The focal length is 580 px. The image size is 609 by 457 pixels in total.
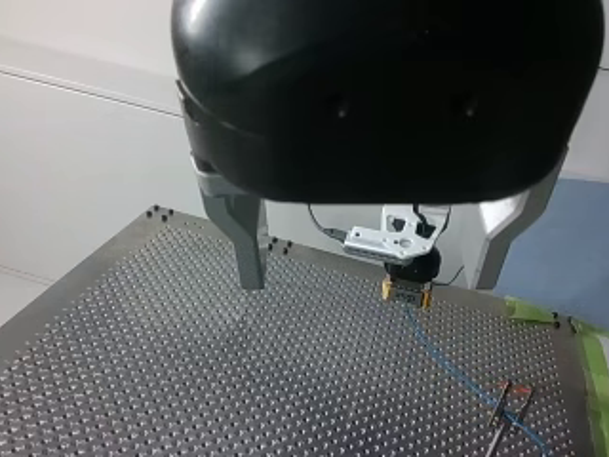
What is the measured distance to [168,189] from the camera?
1.65 meters

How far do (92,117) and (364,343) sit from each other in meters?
1.11

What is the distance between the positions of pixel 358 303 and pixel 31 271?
139.4 centimetres

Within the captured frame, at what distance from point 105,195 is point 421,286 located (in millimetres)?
1221

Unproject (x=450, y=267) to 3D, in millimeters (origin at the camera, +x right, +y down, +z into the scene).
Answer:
(384, 103, 1510)

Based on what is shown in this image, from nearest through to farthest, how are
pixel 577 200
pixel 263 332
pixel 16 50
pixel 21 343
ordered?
pixel 21 343, pixel 263 332, pixel 577 200, pixel 16 50

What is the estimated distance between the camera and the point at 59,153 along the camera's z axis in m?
1.70

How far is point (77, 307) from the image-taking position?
83.8 cm

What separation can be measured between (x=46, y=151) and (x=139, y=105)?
357 millimetres

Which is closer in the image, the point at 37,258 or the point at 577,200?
the point at 577,200

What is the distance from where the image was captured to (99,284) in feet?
2.92

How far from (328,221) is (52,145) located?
32.38 inches

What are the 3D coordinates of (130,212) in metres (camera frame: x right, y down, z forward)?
(-0.512, -0.047, 1.725)

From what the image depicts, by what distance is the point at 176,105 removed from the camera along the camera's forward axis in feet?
5.09

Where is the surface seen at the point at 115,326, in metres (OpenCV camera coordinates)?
(-0.264, 0.137, 0.814)

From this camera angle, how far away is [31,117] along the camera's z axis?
5.475ft

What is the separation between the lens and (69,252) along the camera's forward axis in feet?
6.10

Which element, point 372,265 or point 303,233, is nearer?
point 372,265

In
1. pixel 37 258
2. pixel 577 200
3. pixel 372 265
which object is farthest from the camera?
pixel 37 258

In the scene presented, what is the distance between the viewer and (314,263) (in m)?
1.05

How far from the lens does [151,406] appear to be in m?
0.70

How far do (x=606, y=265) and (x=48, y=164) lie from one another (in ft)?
4.90

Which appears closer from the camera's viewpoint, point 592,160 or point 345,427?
point 345,427
